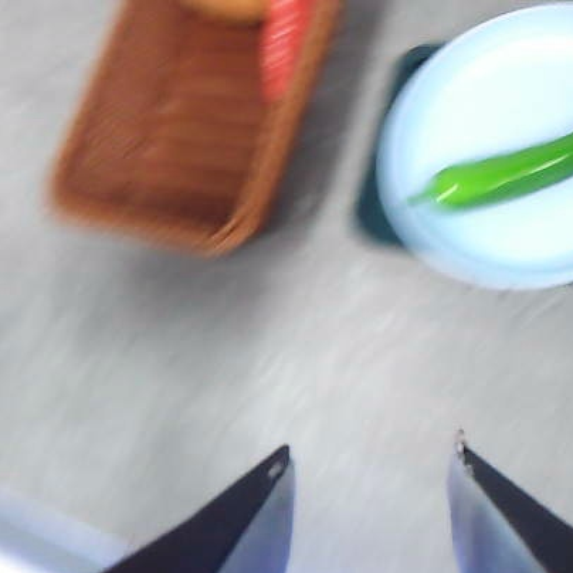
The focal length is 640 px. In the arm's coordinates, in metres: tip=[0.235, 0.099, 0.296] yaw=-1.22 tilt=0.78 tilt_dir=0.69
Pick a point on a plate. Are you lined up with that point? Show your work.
Plate: pixel (536, 71)
Spot straight below the gripper: (519, 548)
Gap right in the picture ≈ 0.035 m
Gap up in the picture ≈ 0.313 m
Picture right, in the arm's axes = (cos(yaw), sin(yaw)) = (cos(-1.22), sin(-1.22)) = (0.344, -0.939)
Picture up, in the arm's axes = (-sin(yaw), cos(yaw)) = (0.939, 0.344)
Move = gap right × picture right + gap up × picture up = 0.035 × (0.344, -0.939) + 0.313 × (0.939, 0.344) = (0.306, 0.075) m
Target = tip + move = (0.235, 0.099) + (0.306, 0.075) = (0.541, 0.174) m
Length of the move = √(0.306² + 0.075²) = 0.315 m
Lined up (within 0.02 m)? 0.315 ≥ 0.02, so no
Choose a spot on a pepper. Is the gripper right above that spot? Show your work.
Pepper: pixel (477, 183)
Spot straight below the gripper: (519, 548)
Gap right in the picture ≈ -0.008 m
Gap up in the picture ≈ 0.218 m
Picture right, in the arm's axes = (cos(yaw), sin(yaw)) = (cos(-1.22), sin(-1.22)) = (0.344, -0.939)
Picture up, in the arm's axes = (-sin(yaw), cos(yaw)) = (0.939, 0.344)
Move = gap right × picture right + gap up × picture up = -0.008 × (0.344, -0.939) + 0.218 × (0.939, 0.344) = (0.202, 0.083) m
Target = tip + move = (0.235, 0.099) + (0.202, 0.083) = (0.437, 0.182) m
Length of the move = √(0.202² + 0.083²) = 0.218 m
Lined up (within 0.02 m)? 0.218 ≥ 0.02, so no
